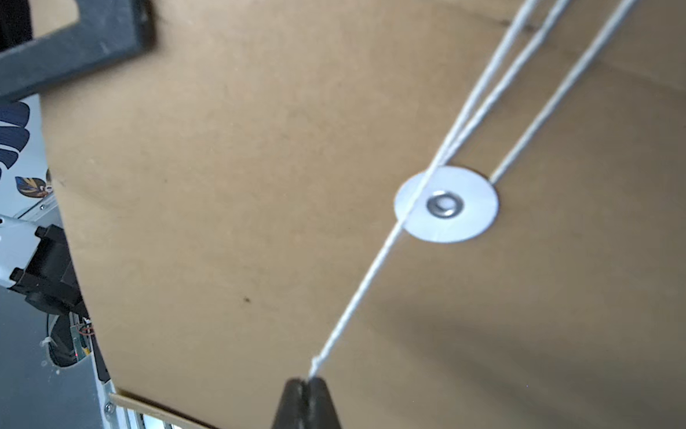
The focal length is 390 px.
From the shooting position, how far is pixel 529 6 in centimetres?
6.9

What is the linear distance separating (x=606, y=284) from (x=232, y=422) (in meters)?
0.212

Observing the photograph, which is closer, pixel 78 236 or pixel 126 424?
pixel 78 236

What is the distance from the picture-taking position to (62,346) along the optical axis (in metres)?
0.515

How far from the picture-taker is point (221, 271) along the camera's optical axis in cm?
13.9

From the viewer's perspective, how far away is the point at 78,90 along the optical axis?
98 mm

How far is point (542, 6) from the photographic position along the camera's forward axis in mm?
69

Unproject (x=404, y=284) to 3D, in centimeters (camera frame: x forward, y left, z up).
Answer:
(12.6, -1.8, -2.0)

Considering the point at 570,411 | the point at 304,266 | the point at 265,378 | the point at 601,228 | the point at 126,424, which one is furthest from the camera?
the point at 126,424

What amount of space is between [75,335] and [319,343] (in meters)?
0.522

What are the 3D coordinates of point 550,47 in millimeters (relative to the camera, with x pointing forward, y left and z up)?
(73, -38, 29)

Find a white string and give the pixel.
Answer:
(365, 287)

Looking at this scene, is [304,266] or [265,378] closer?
[304,266]

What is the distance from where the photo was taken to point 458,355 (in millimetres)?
148

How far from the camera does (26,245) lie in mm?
393

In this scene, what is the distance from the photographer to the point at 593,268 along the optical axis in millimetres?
109

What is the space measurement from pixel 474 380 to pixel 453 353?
0.018 m

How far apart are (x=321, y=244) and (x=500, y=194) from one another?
0.166 feet
